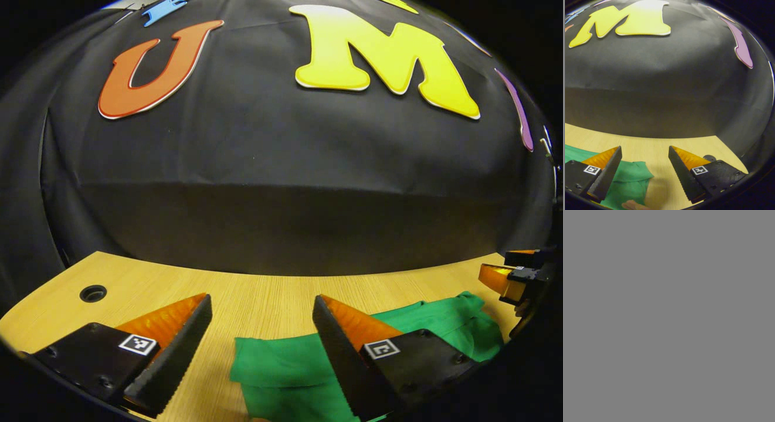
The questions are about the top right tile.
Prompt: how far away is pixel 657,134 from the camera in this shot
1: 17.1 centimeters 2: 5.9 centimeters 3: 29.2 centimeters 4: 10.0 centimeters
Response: 3

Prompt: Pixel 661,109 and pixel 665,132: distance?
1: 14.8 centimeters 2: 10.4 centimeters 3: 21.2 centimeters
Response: 2

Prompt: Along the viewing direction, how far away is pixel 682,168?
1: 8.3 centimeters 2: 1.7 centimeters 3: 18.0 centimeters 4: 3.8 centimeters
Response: 1

